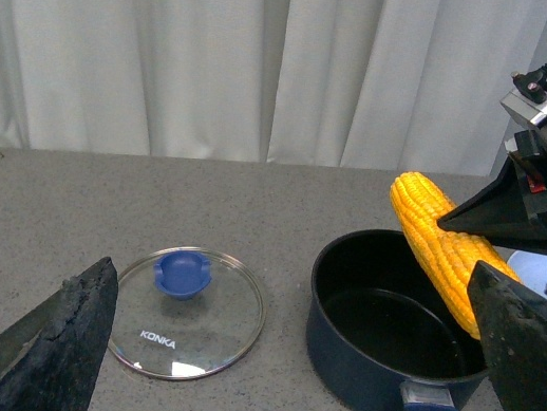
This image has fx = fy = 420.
1. how far away is the lid near <186, 312> from the camera in this shot
Answer in cm.
44.1 cm
2. quick q: point <227, 402> under 70 cm from the cam? True or false?
True
3. Which is the far one, point <53, 331> or point <545, 208>?
Point <545, 208>
4. quick q: point <492, 60> farther from cam than point <459, 392>? True or false?
True
